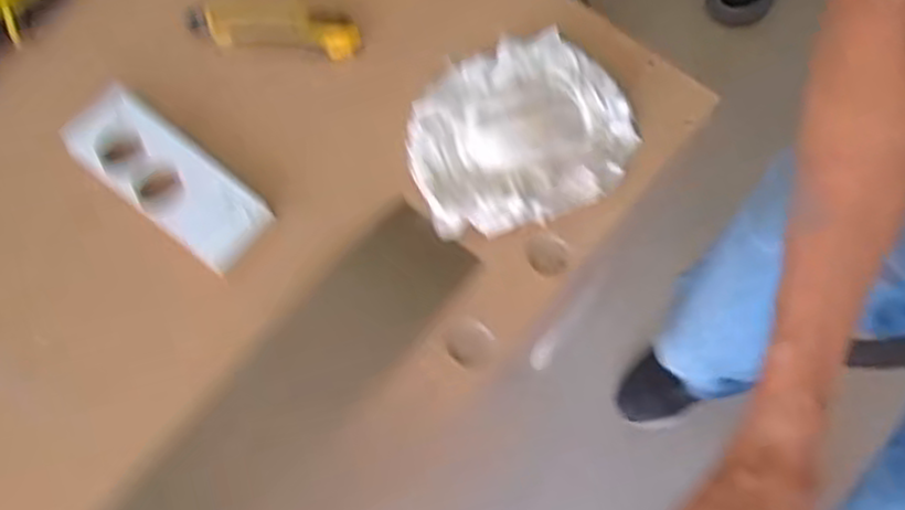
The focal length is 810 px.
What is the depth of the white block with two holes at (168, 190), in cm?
66.8
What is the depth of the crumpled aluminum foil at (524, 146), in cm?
67.9
